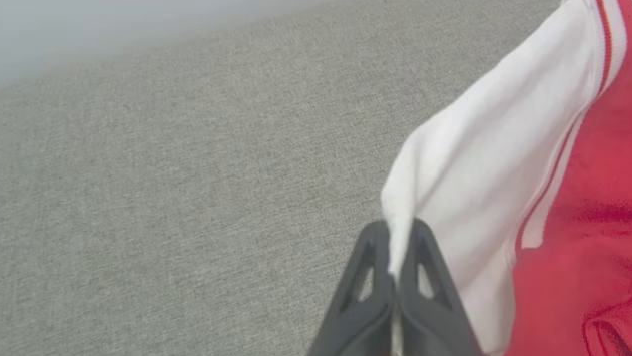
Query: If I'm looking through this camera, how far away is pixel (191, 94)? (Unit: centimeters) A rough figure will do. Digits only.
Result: 34
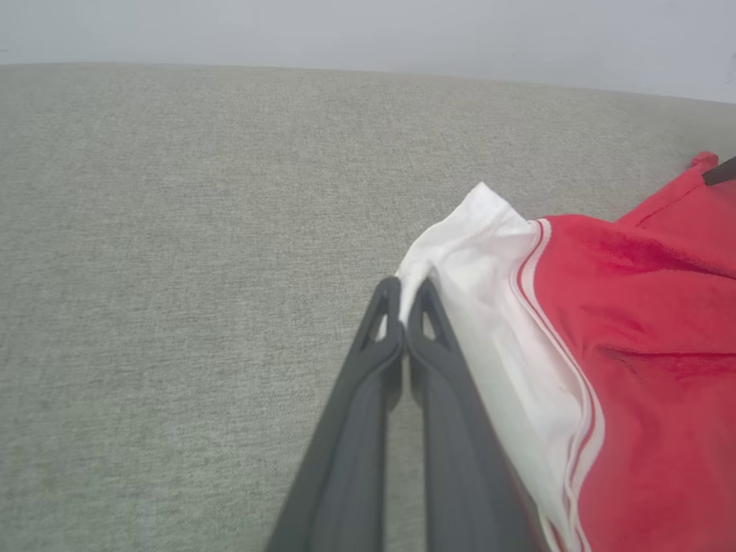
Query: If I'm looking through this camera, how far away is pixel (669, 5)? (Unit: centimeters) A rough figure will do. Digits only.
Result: 52
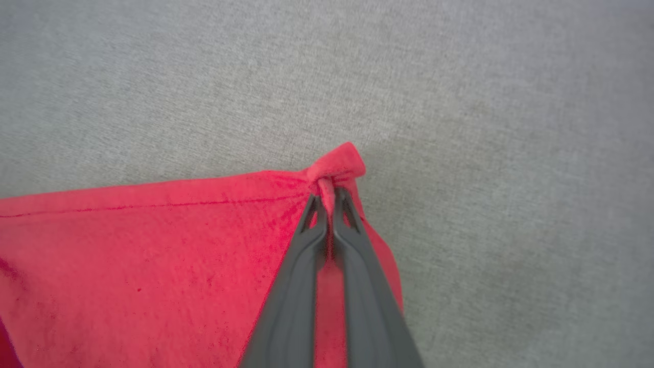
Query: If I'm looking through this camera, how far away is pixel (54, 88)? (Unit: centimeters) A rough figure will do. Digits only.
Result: 18
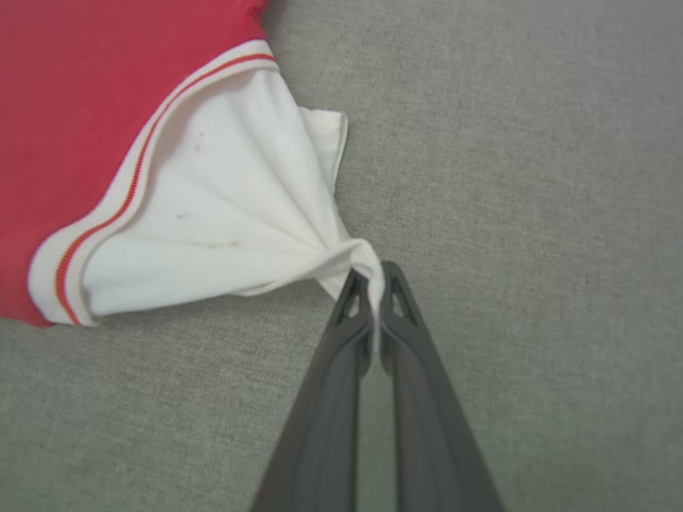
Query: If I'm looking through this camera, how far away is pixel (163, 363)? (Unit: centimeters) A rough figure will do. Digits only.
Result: 14
